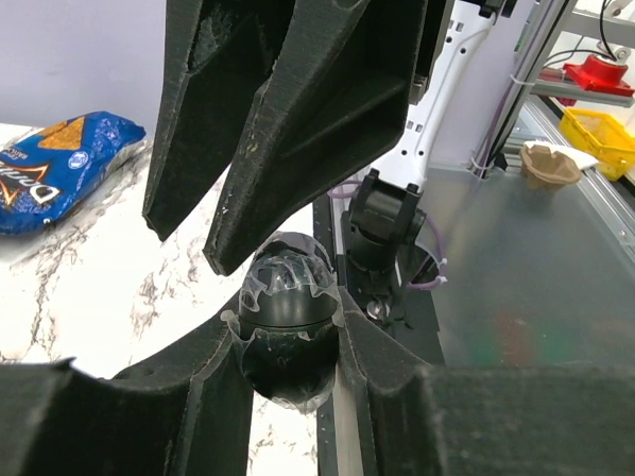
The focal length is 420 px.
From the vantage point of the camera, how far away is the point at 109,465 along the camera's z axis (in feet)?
0.144

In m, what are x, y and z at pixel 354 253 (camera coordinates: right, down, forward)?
(0.049, 0.021, 0.564)

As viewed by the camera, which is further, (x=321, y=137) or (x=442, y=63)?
(x=442, y=63)

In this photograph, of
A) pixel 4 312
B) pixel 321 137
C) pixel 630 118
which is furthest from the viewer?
pixel 630 118

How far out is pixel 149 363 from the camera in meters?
0.080

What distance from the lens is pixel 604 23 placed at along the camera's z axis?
0.635 metres

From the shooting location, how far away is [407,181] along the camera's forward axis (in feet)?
1.530

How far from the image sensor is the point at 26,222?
0.505m

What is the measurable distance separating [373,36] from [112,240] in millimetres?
519

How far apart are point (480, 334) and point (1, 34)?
0.844 m

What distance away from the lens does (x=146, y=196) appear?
0.395 feet

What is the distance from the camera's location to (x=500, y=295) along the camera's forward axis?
0.586 meters

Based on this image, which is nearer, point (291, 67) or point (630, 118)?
point (291, 67)

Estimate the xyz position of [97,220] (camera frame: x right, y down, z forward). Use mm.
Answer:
(-306, -24, 571)

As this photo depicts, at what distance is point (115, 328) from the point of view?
458 millimetres

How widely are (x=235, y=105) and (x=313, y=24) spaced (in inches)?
1.83

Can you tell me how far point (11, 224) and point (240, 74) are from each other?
50.1 cm

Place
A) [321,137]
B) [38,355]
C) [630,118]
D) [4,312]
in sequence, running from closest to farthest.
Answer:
1. [321,137]
2. [38,355]
3. [4,312]
4. [630,118]

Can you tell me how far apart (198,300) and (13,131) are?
0.480m

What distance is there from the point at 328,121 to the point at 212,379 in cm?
7.9

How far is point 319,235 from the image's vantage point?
2.041 feet

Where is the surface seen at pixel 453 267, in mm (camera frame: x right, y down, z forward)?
(201, 43, 614)

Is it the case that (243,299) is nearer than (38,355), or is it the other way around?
(243,299)
